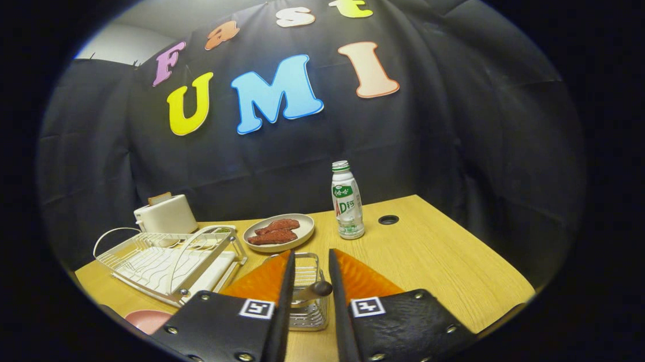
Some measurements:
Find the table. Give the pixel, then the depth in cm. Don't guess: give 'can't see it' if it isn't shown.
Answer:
(447, 257), 25.2 cm
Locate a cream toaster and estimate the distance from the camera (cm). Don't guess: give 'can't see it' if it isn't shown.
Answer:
(167, 215), 47.3 cm
